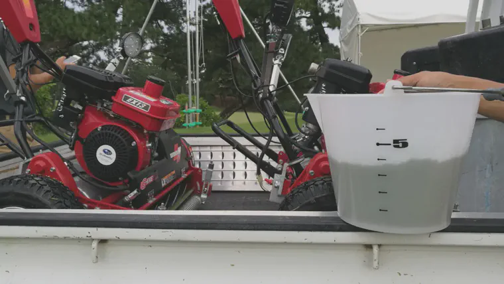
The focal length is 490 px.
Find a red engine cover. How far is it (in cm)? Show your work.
Position in the image: (104, 120)
Edges: (79, 125), (150, 153)
Size in the image = sqrt((150 - 79)^2 + (153 - 125)^2) = 76 px
Actual size: about 21.0 cm
Depth = focal length * actual size / size in the image = 490 * 21.0 / 76 = 135.4 cm
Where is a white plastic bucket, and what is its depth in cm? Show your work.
Position in the image: (396, 155)
Edges: (319, 123), (458, 178)
Size in the image = sqrt((458 - 319)^2 + (178 - 123)^2) = 149 px
Actual size: about 25.0 cm
Depth = focal length * actual size / size in the image = 490 * 25.0 / 149 = 82.2 cm
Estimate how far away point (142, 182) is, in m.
1.328
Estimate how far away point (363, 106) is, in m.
0.813
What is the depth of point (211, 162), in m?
1.738
